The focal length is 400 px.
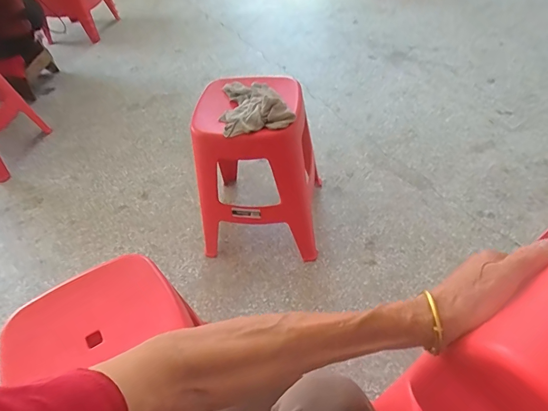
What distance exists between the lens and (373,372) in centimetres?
105.2

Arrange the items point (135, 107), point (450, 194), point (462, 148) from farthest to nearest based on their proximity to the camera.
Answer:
point (135, 107) > point (462, 148) > point (450, 194)

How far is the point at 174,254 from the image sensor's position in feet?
4.786

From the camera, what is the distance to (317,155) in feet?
5.639

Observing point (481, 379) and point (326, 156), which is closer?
point (481, 379)

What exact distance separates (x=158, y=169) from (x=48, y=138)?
882 mm

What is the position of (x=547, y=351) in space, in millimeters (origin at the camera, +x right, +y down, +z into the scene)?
(193, 103, 279)

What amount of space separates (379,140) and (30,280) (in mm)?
1499

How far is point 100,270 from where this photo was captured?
77.1 centimetres

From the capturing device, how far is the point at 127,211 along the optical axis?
5.326 ft

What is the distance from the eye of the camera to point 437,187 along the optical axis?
59.52 inches

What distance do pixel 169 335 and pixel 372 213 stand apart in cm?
121.5

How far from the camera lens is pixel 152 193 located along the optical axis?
1683mm

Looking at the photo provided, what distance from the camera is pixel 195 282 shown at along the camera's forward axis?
1.326 m

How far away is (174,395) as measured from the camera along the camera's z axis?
0.296 meters

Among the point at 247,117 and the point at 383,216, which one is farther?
the point at 383,216

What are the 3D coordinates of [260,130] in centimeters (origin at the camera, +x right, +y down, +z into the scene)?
(-3.6, -19.5, 102.6)

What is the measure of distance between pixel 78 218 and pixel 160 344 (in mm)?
1465

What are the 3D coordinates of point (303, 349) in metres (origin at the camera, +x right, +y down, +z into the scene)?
(0.024, 0.118, 0.325)

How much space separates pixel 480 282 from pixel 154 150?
1747mm

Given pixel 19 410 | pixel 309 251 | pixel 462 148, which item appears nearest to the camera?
pixel 19 410

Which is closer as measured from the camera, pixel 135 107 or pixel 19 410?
pixel 19 410

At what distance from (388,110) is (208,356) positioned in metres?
1.791
